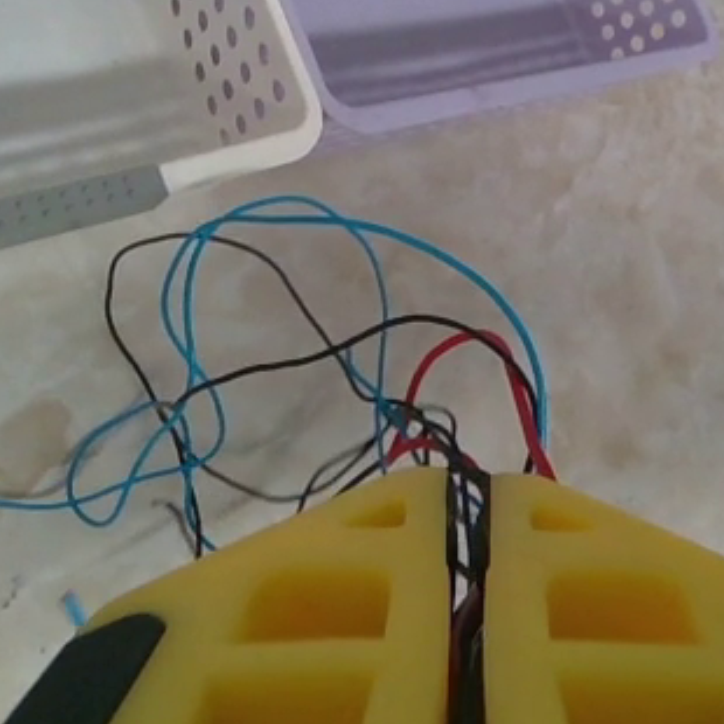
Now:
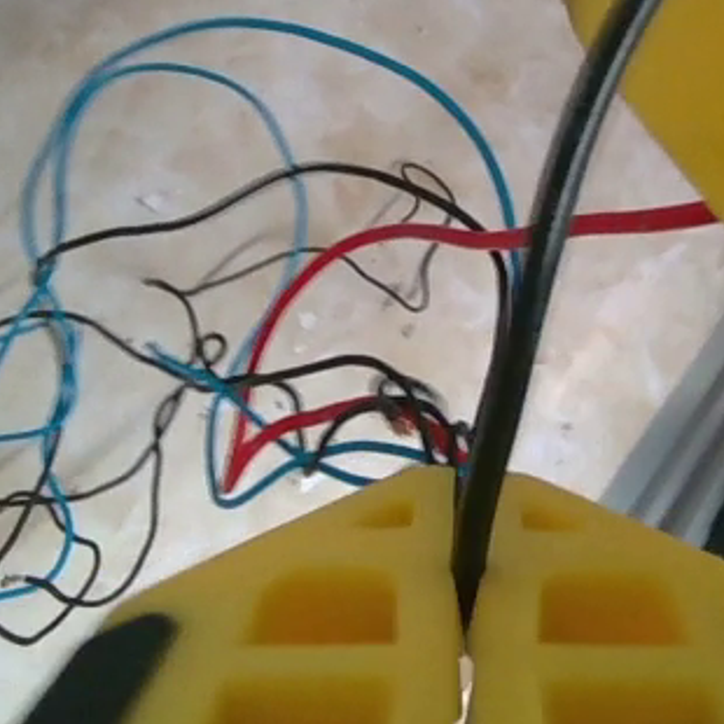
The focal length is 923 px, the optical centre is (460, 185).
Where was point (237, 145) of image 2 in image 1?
[484, 388]
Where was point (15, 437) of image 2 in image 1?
hidden
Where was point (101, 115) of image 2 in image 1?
[393, 343]
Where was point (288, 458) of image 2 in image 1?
hidden
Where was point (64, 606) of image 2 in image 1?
out of view
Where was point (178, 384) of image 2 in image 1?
hidden
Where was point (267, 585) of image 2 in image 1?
on the gripper
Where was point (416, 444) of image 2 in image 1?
hidden
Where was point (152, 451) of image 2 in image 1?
hidden
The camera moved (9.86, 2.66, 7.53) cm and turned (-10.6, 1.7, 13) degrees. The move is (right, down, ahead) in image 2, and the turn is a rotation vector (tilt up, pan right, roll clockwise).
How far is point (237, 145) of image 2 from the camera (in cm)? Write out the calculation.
Match in image 1: (484, 388)
Lens distortion: small
Without the rotation = (484, 388) rotated by (10.6, -1.7, -13) degrees = (481, 208)
Parallax in x = 481 - 237 = 244 px
Pixels from centre = 481 - 460 = 21 px
Depth = (focal length × move right - pixels from centre × move ahead) / parallax = (923 × 9.86 - 21 × 7.53) / 244 = (9100.78 - 158.13) / 244 = 8942.65 / 244 = 36.7 cm
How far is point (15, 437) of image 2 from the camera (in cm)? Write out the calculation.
Match in image 1: hidden, so can't triangulate
Depth by eye ≈ 29.1 cm
